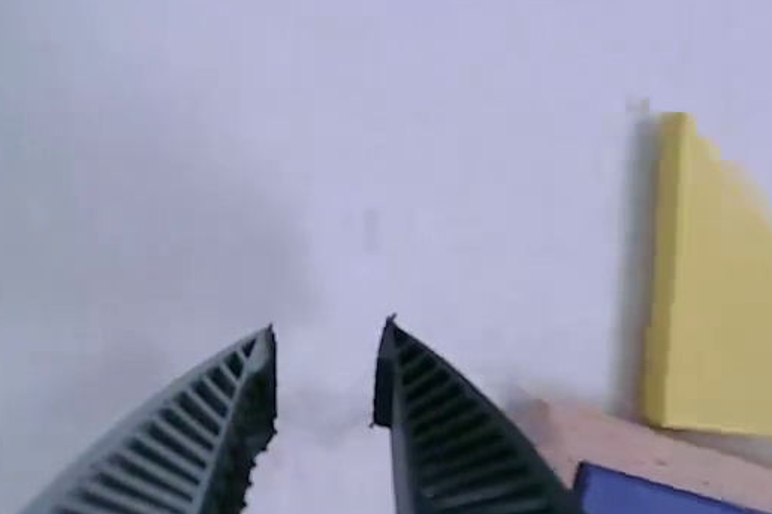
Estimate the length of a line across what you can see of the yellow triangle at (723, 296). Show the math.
Real span ≈ 5.8 cm
Endpoints: (713, 432), (733, 165)
Apparent span = sqrt((733 - 713)^2 + (432 - 165)^2) = 268 px
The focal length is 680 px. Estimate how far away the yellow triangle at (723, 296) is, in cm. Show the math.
Depth = focal length * real span / apparent span = 680 * 5.8 / 268 = 14.7 cm
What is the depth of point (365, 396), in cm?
14.8
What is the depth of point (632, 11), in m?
0.146
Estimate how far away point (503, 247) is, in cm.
14.9
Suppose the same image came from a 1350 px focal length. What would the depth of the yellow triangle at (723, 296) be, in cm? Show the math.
Depth = focal length * real span / apparent span = 1350 * 5.8 / 268 = 29.2 cm
